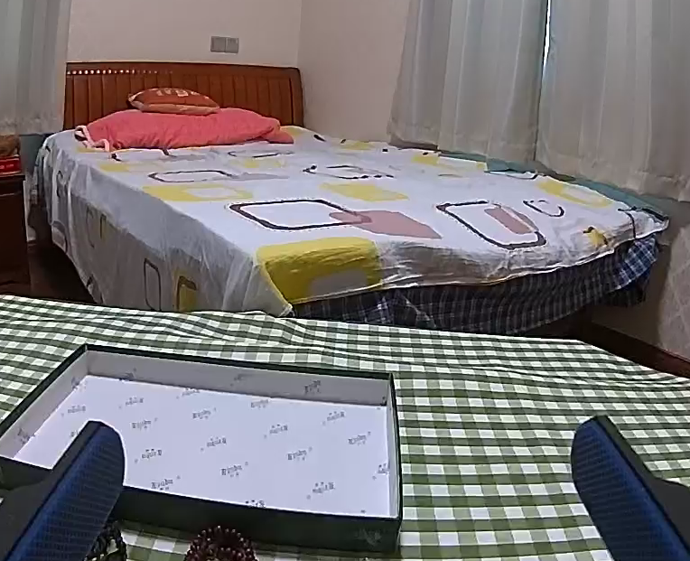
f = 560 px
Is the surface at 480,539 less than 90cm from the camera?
yes
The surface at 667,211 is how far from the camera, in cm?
162.7cm or so.
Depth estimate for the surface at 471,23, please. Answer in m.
About 2.034m from the camera.
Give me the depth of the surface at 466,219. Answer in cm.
Somewhere near 123.8cm.
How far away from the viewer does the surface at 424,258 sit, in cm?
About 99.1cm from the camera.
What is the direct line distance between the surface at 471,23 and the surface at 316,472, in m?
Approximately 2.064m.
